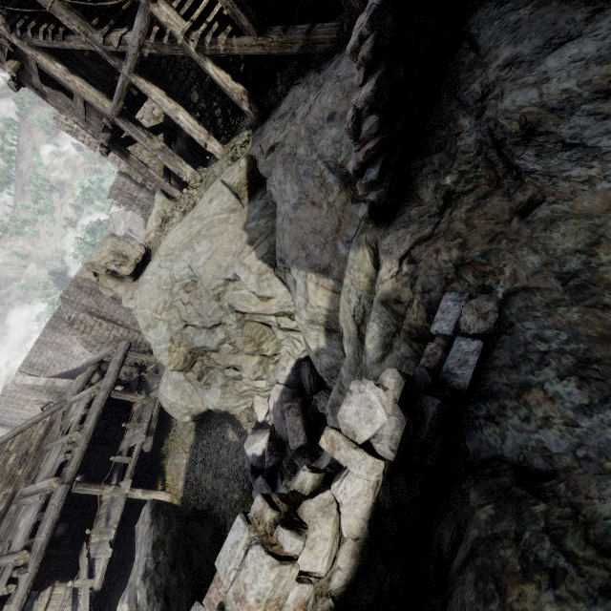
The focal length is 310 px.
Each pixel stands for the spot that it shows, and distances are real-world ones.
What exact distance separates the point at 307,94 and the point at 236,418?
1127 cm

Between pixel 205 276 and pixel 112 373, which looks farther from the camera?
pixel 112 373

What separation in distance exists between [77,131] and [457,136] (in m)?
28.6

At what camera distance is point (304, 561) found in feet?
3.15

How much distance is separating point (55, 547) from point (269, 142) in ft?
58.2

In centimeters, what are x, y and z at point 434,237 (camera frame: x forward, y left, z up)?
(189, -80, 42)

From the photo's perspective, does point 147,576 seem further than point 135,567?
No

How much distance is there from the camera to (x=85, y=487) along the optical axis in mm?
12570

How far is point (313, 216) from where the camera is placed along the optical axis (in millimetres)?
4867

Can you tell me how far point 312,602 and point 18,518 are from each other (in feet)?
57.1

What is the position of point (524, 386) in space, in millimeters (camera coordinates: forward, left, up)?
(1253, -899, -331)

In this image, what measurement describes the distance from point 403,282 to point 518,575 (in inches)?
54.5

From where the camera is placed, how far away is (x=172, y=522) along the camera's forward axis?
31.5 feet

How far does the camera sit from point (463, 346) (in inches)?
55.8

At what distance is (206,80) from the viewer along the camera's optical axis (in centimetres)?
985

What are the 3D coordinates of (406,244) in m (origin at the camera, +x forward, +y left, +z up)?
(2.05, -0.68, 0.41)

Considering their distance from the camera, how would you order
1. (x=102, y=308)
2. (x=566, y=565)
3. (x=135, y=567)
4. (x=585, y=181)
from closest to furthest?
(x=566, y=565) < (x=585, y=181) < (x=135, y=567) < (x=102, y=308)

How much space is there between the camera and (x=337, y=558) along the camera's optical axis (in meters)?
1.07

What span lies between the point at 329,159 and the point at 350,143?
1.02 meters

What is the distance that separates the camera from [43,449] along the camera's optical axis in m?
14.1

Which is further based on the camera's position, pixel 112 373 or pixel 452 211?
pixel 112 373

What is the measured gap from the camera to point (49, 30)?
7590 millimetres

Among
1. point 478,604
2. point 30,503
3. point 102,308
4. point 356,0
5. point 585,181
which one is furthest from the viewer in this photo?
point 102,308
